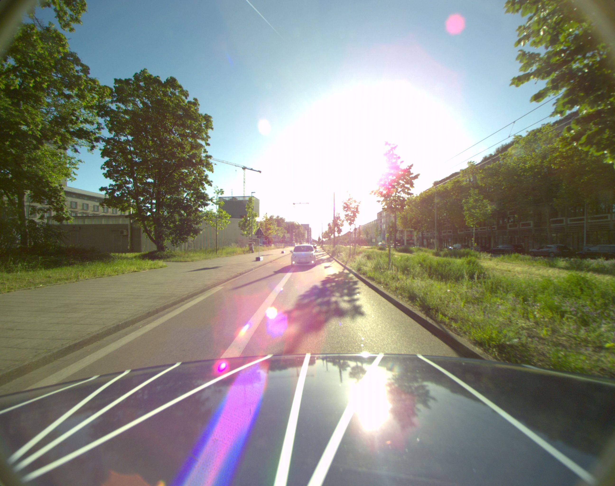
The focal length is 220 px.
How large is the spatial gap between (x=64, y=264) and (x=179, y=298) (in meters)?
10.2

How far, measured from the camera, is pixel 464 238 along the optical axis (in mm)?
62513

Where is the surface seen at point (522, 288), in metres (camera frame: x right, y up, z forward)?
(5.62, -1.14, 5.68)

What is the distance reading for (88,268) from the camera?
11093 mm

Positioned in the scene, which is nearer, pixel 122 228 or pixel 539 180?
pixel 122 228

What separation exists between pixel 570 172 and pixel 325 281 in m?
29.8

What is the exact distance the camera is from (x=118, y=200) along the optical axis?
17769 mm

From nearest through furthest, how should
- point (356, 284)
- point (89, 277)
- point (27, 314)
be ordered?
1. point (27, 314)
2. point (356, 284)
3. point (89, 277)

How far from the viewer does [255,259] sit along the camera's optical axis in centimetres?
2094

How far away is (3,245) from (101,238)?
38.4 feet

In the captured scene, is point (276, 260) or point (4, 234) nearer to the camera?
point (4, 234)

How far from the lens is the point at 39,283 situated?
7.83m

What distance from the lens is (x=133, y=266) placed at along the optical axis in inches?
494

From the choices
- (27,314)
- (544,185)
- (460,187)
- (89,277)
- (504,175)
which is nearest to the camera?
(27,314)

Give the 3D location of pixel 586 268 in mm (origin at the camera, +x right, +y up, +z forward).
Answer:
(12861, -1061, 10005)

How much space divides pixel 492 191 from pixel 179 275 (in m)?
48.5

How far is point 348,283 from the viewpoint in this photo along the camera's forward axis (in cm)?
864

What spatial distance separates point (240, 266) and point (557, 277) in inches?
615

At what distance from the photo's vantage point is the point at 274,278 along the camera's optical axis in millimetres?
10451

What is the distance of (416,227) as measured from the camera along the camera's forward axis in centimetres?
2993

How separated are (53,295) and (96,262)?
8388 mm

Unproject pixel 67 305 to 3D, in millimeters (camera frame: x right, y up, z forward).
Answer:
(-6213, -1530, 5554)

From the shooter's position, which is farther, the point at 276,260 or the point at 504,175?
the point at 504,175
